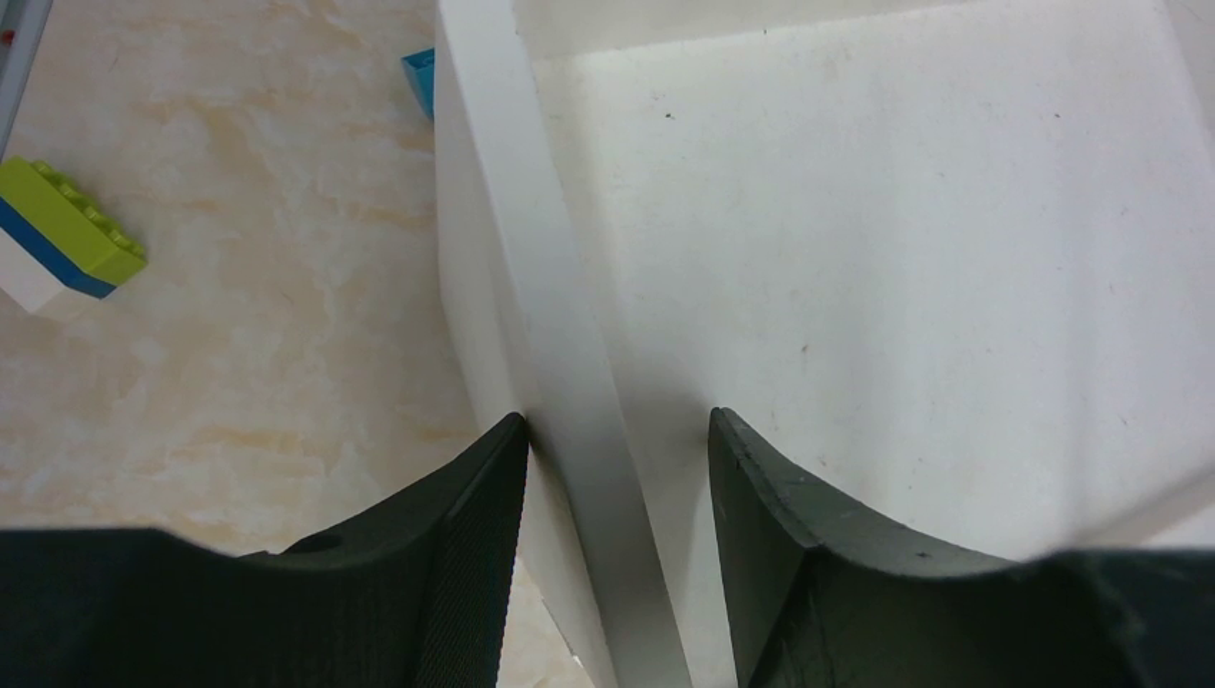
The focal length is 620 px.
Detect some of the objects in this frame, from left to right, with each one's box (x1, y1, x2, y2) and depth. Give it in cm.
- green toy brick: [0, 156, 146, 287]; 30.0 cm
- blue toy brick: [403, 49, 436, 120]; 37.8 cm

